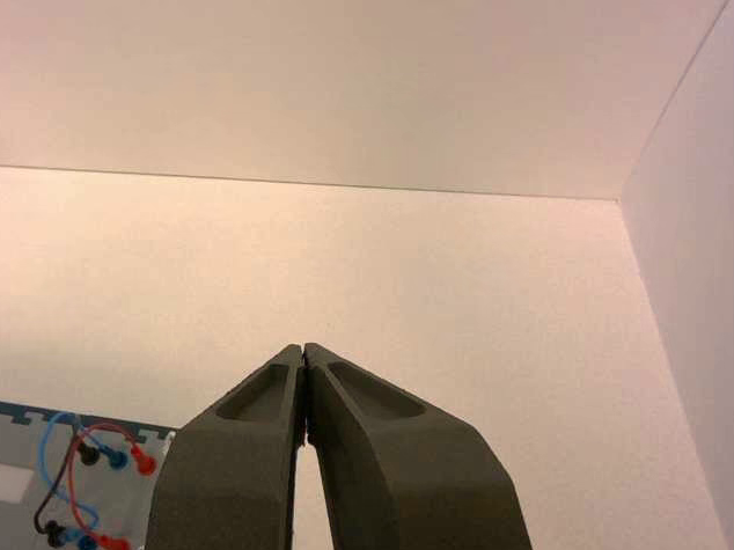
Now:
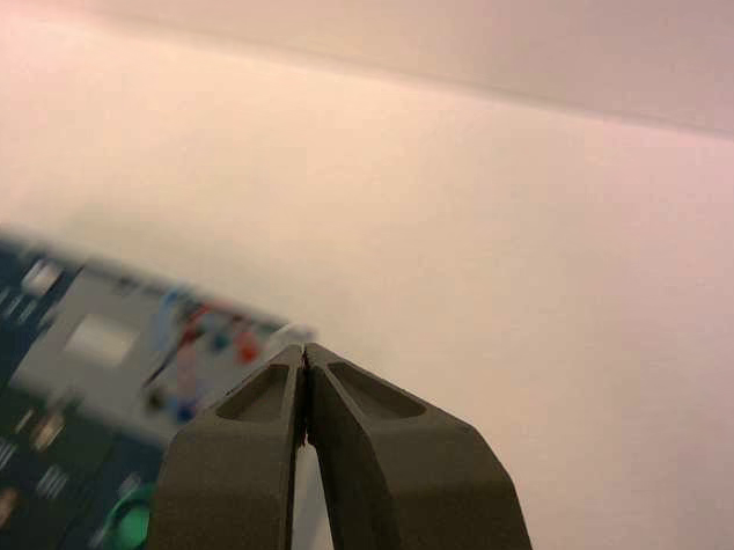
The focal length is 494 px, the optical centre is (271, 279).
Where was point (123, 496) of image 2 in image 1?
out of view
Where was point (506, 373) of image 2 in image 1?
hidden
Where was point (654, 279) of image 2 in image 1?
[546, 317]
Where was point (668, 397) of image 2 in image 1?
[572, 425]
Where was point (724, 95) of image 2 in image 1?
[574, 154]
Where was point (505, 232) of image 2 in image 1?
[413, 288]
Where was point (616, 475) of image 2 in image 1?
[537, 507]
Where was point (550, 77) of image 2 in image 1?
[433, 148]
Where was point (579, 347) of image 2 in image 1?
[490, 388]
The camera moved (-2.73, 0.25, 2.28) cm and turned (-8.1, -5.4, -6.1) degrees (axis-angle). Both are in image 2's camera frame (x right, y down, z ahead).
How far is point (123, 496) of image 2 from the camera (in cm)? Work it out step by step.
Match in image 1: out of view, so can't triangulate
Depth ≈ 32.1 cm
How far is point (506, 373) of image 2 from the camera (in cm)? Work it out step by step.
Match in image 1: hidden, so can't triangulate
Depth ≈ 38.7 cm
